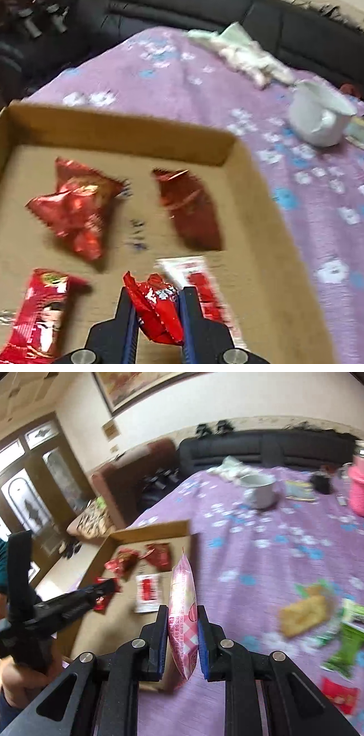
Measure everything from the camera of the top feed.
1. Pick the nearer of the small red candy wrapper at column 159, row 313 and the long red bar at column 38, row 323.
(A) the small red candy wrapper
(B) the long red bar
(A) the small red candy wrapper
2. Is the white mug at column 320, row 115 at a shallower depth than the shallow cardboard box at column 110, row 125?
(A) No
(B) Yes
(A) No
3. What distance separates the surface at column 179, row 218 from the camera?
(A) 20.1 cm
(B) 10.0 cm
(A) 20.1 cm
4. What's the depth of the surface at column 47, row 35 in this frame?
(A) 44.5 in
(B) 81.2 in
(A) 44.5 in
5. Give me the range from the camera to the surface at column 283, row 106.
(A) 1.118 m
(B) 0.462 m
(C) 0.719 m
(B) 0.462 m
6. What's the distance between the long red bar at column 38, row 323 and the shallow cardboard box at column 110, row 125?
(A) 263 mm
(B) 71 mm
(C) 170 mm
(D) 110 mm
(C) 170 mm
